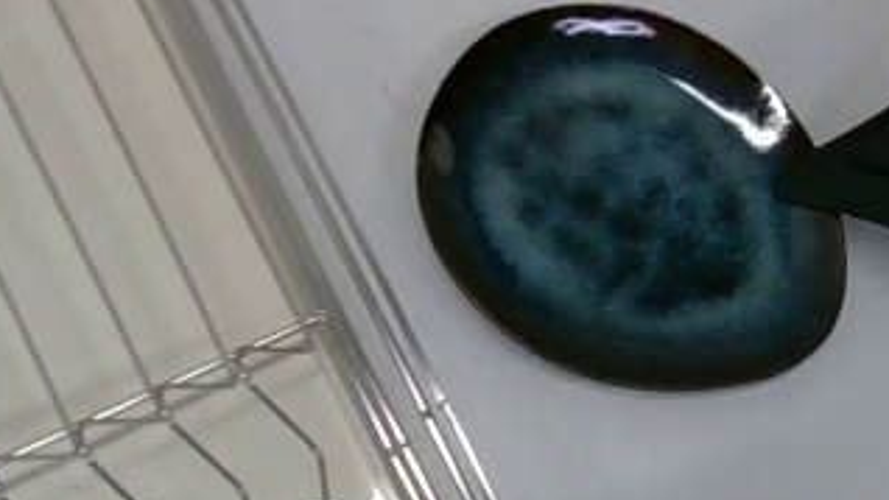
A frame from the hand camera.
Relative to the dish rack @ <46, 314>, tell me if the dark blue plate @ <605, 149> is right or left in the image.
right
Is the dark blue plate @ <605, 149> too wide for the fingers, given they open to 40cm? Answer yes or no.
No
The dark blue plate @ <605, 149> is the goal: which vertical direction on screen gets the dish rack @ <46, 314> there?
up
